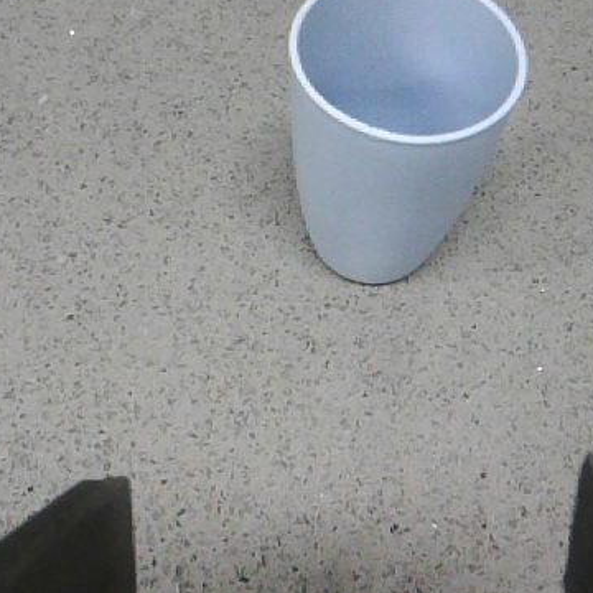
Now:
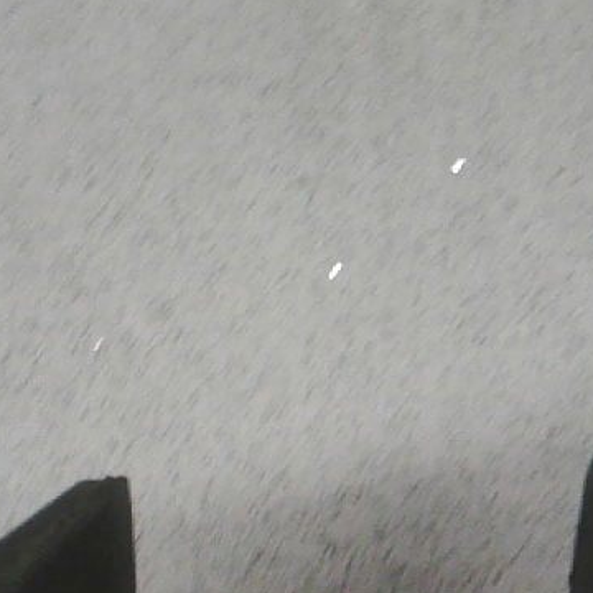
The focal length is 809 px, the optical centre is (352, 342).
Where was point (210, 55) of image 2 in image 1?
out of view
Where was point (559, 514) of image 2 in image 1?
[540, 353]
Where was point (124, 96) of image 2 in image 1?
out of view
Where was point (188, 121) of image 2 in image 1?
out of view
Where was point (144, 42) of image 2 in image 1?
out of view
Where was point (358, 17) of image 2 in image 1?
out of view
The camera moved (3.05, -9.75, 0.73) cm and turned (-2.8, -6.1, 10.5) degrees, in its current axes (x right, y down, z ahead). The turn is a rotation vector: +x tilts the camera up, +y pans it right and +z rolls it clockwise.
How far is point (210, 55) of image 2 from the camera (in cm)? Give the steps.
Same point in image 1: out of view, so can't triangulate
Depth ≈ 43.7 cm
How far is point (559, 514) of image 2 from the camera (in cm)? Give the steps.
Same point in image 1: (540, 353)
Lens distortion: small
With the camera's turn undone = (540, 353) rotated by (2.8, 6.1, -10.5) degrees = (628, 270)
Parallax in y = 270 − 514 = -244 px
Pixels from centre = 270 − 342 = -72 px
Depth = (focal length × move down − pixels from centre × move ahead) / parallax = (809 × (-9.75) − (-72) × 0.73) / (-244) = (-7887.75 − (-52.56)) / (-244) = -7835.19 / (-244) = 32.1 cm
